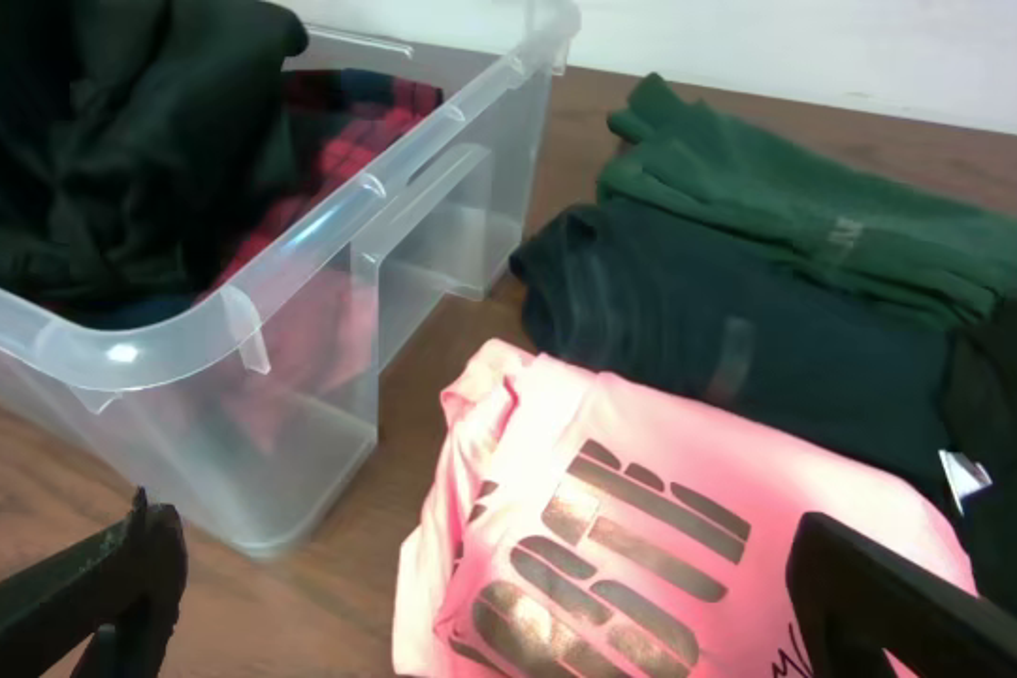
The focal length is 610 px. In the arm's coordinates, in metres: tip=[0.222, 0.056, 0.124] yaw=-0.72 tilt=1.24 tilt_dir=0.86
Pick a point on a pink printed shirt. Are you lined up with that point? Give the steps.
Pink printed shirt: pixel (643, 528)
Where the gripper would land if lowered straight down: below the picture
Error right in the picture ≈ 0.051 m
Error up in the picture ≈ 0.061 m
Picture right, in the arm's axes = (cos(yaw), sin(yaw)) = (cos(-0.72), sin(-0.72)) = (0.752, -0.659)
Picture up, in the arm's axes = (-sin(yaw), cos(yaw)) = (0.659, 0.752)
Move = error right × picture right + error up × picture up = 0.051 × (0.752, -0.659) + 0.061 × (0.659, 0.752) = (0.079, 0.012) m
Goal = tip + move = (0.222, 0.056) + (0.079, 0.012) = (0.301, 0.068) m
Length of the move = √(0.079² + 0.012²) = 0.080 m
Lined up (within 0.02 m)? 0.080 ≥ 0.02, so no
